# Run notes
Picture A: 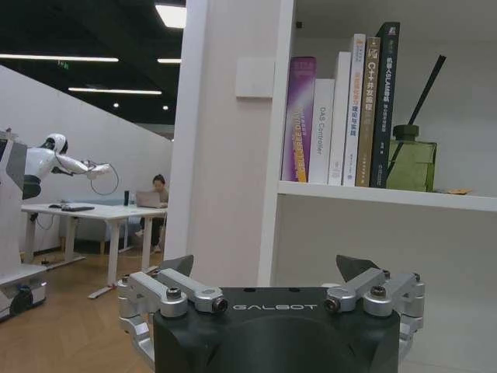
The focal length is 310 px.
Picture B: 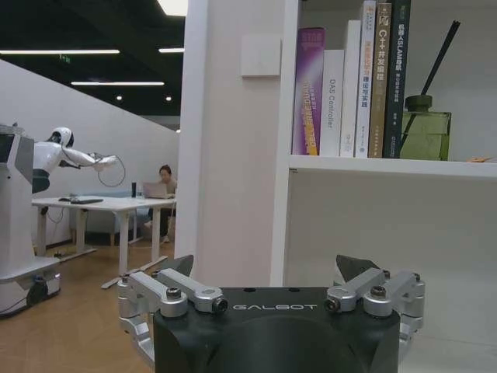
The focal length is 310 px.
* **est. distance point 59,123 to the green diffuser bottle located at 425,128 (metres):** 4.25
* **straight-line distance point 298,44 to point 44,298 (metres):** 2.67
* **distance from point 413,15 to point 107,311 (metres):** 2.43
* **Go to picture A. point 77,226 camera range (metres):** 3.97
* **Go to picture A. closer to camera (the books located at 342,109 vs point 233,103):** books located at 342,109
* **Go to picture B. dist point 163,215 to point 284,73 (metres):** 4.18
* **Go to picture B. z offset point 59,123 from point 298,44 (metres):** 3.29
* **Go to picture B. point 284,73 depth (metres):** 0.42
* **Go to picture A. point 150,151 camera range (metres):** 5.57
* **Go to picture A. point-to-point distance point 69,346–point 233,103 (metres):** 1.93
